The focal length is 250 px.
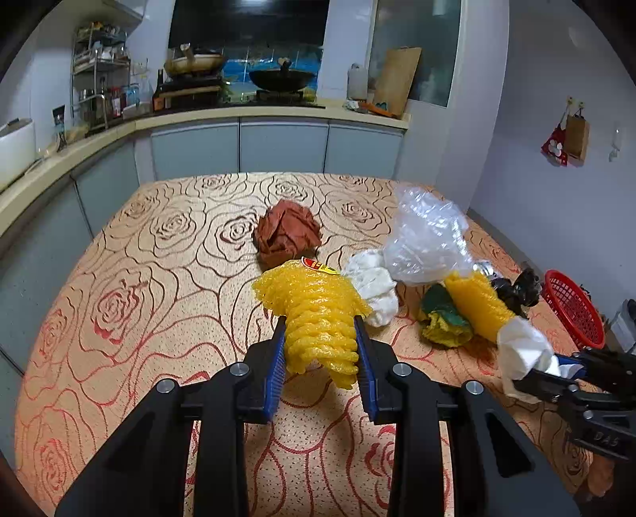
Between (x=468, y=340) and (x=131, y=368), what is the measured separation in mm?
293

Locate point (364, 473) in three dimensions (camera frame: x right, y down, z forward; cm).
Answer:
(2.9, 12.8, 10.7)

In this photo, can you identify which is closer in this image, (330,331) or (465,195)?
(330,331)

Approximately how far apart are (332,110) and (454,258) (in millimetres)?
942

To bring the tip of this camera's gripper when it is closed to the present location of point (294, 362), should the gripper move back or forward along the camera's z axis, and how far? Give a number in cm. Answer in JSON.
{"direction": "back", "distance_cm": 3.9}

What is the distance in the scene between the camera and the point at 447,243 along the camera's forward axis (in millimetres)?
152

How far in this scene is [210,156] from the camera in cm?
83.0

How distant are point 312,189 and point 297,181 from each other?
40 millimetres

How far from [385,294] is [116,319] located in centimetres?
23.7

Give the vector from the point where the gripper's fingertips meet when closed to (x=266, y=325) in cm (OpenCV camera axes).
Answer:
(-4.0, 1.5, 5.9)

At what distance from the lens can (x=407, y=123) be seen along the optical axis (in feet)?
3.142

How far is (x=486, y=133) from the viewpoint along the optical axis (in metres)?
0.786

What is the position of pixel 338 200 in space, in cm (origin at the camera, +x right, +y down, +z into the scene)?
(3.3, -10.3, 38.4)

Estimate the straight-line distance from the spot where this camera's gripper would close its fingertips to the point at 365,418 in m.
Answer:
0.076

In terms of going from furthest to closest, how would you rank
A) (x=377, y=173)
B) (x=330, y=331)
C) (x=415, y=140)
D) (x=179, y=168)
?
1. (x=377, y=173)
2. (x=415, y=140)
3. (x=179, y=168)
4. (x=330, y=331)

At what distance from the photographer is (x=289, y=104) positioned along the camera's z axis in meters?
0.889

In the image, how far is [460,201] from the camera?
1007 mm

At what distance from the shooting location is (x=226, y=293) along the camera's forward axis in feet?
0.691

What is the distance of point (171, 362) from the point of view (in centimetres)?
14.9

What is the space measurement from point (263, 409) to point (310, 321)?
0.038 metres

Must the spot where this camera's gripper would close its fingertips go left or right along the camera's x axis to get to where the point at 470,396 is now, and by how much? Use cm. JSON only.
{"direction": "right", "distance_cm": 4.8}

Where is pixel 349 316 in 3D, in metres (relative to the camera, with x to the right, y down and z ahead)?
(0.013, 0.021, 0.098)

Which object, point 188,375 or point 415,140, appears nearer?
point 188,375

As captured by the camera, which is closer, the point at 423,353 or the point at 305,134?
the point at 423,353

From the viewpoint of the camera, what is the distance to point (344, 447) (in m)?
0.121

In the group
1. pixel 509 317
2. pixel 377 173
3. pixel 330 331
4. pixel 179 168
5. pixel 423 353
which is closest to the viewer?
pixel 330 331

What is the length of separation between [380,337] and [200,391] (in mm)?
156
